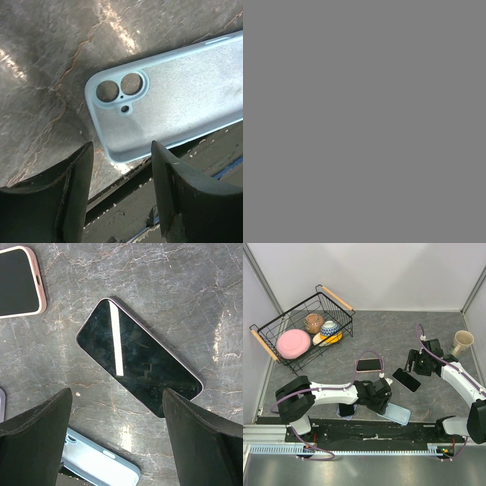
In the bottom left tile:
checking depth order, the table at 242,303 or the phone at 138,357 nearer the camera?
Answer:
That's the table.
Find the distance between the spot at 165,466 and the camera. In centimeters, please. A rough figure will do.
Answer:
Close to 27 centimeters.
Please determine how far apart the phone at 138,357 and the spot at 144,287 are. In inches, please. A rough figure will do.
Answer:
I get 3 inches.
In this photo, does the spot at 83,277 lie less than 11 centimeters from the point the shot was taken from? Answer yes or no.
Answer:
no
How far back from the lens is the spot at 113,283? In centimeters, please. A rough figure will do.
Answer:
Estimated at 21 centimeters.
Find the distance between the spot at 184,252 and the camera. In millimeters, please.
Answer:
It's 179 millimeters away.
